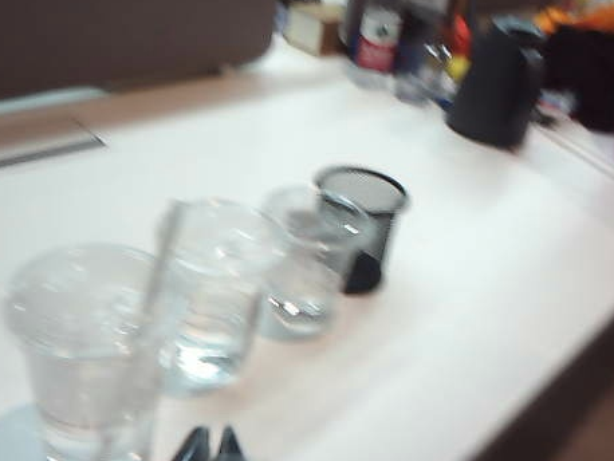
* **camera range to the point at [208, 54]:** 40 in
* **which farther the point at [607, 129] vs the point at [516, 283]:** the point at [607, 129]
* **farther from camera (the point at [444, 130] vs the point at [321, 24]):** the point at [321, 24]
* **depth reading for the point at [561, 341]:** 24 in
